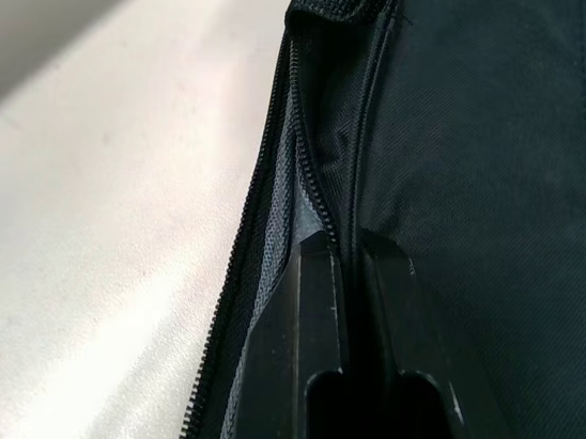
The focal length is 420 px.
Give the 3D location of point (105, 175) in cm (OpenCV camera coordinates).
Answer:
(-5.5, -1.3, 12.6)

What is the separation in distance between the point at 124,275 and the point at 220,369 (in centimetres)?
3.8

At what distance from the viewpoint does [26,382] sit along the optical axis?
10.4cm

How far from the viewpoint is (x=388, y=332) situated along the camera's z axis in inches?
2.46

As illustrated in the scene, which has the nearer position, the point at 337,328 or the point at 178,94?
the point at 337,328

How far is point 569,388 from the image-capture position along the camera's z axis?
0.09 metres

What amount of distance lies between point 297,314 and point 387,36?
3.53 inches

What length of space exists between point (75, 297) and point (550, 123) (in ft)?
0.46

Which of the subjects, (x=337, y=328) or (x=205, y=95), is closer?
(x=337, y=328)

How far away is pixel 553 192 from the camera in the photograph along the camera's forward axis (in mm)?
109

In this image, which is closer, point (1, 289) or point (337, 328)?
point (337, 328)

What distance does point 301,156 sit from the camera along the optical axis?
10.1cm

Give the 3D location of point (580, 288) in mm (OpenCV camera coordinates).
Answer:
(67, 16, 97)

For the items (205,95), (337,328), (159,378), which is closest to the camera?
(337,328)

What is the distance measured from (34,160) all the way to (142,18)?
2.48 inches

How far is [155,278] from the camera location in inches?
4.42

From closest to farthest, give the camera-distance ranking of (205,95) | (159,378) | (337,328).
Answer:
(337,328) < (159,378) < (205,95)

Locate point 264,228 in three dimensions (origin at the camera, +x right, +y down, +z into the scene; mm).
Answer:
(-7, 2, 104)

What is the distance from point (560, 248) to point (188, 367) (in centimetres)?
9.4

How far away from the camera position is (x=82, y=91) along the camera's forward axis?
13.8 cm

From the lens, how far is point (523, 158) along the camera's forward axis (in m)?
0.11

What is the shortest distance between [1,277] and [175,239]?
0.05 meters

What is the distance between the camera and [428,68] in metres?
0.12
